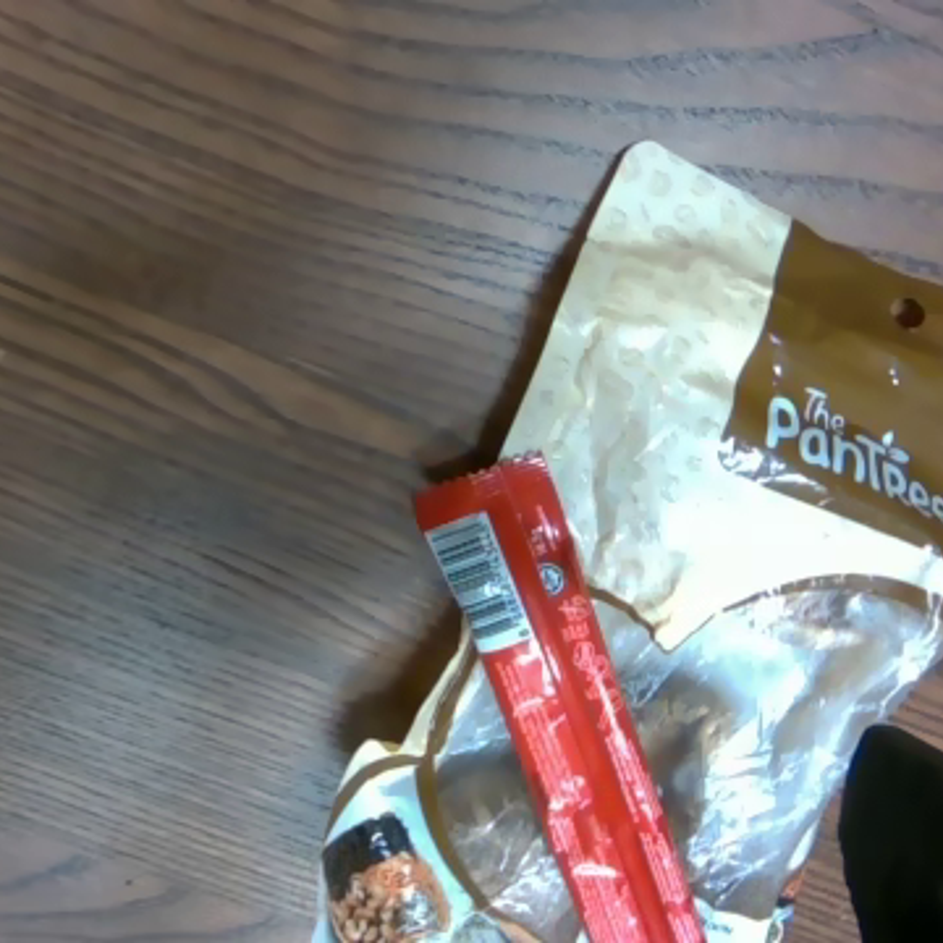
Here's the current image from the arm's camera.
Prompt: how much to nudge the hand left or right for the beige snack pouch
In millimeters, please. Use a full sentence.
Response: The lateral offset of the beige snack pouch from the gripper fingertips is 106 millimeters right.

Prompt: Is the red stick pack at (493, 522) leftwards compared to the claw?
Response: No

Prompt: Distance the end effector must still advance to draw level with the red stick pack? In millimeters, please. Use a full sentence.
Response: To be level with the red stick pack, the gripper must still advance 106 millimeters.

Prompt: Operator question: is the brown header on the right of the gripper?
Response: Yes

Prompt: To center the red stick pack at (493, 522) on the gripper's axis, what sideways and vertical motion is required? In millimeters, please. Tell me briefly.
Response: The gripper should go 28 millimeters right and 27 millimeters down.

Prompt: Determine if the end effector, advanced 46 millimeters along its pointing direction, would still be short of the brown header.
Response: Yes

